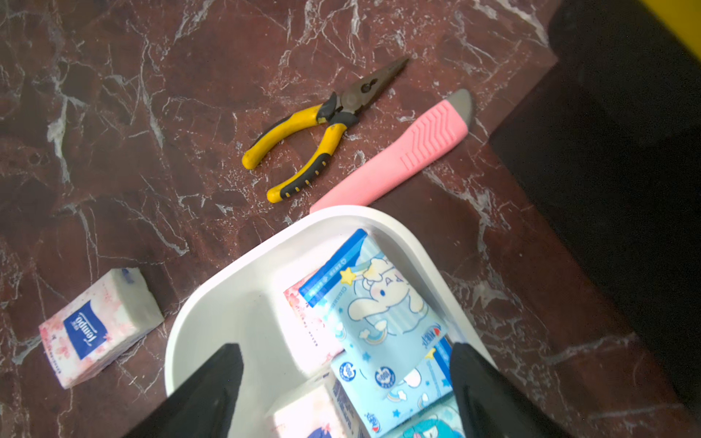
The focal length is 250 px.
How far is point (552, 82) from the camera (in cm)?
11.9
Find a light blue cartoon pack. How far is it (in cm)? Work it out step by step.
Position in the image: (359, 292)
Edges: (339, 340), (407, 281)
Size in the image = sqrt((407 - 339)^2 + (340 - 281)^2) = 90 px
True size ≈ 4.9 cm
Depth = focal length * true size / size in the image = 250 * 4.9 / 90 = 13.6 cm
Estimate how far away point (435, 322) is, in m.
0.135
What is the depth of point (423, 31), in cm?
21.9
